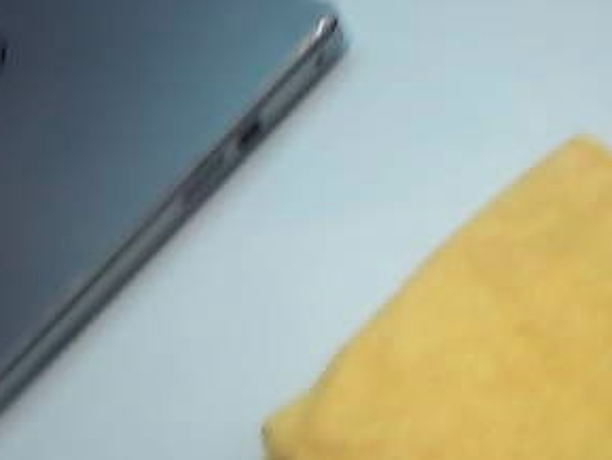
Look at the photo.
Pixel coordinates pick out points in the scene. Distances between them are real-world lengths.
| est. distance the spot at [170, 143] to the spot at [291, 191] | 0.055 m. |
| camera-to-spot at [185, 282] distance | 0.384 m. |
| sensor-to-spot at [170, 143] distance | 0.401 m. |
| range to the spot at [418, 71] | 0.396 m. |
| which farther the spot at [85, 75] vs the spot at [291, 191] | The spot at [85, 75]. |
